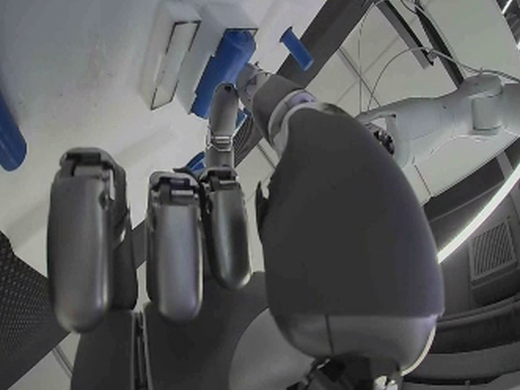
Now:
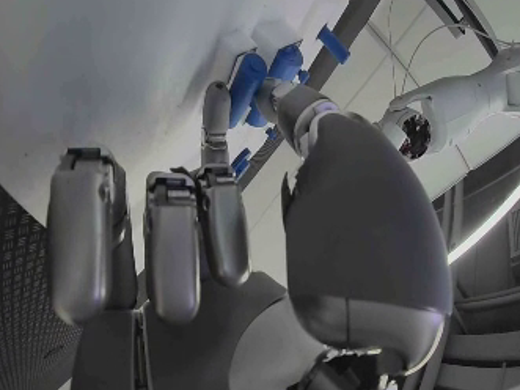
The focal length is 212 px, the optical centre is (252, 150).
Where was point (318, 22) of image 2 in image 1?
[281, 22]
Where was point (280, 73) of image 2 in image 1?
[229, 56]
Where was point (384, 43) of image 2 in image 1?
[353, 69]
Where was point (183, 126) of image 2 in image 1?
[118, 101]
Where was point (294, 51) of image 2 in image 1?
[247, 37]
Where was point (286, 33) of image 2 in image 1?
[239, 18]
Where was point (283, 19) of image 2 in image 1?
[239, 5]
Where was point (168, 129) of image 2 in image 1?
[101, 99]
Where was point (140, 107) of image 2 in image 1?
[65, 61]
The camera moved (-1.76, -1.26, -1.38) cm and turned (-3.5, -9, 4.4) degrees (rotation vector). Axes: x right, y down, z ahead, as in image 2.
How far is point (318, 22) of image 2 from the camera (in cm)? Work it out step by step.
Same point in image 1: (281, 22)
Lens distortion: too large to triangulate
Depth by eye ≈ 21.4 cm
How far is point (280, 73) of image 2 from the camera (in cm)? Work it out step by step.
Same point in image 1: (229, 56)
Lens distortion: too large to triangulate
Depth by eye ≈ 13.8 cm
